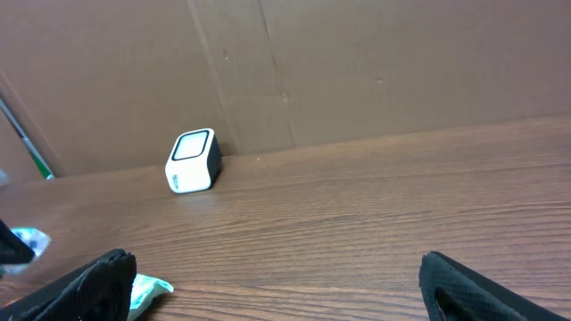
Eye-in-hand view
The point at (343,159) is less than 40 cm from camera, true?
no
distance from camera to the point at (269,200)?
around 48.2 cm
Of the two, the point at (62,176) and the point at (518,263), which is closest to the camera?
the point at (518,263)
